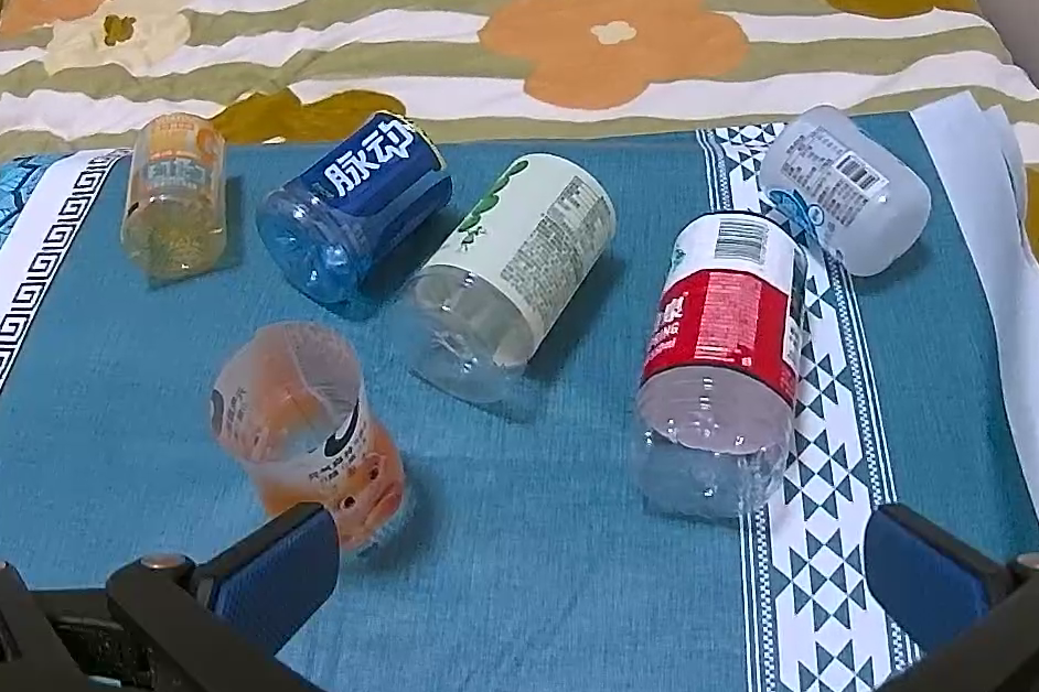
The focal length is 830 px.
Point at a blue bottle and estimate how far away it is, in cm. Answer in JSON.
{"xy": [328, 227], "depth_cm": 36.7}
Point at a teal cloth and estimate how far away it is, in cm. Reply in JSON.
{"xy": [536, 601], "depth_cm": 31.1}
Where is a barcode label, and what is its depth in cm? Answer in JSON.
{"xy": [738, 237], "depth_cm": 35.1}
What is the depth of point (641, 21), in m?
0.892
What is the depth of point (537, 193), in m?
0.368
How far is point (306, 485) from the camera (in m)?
0.267
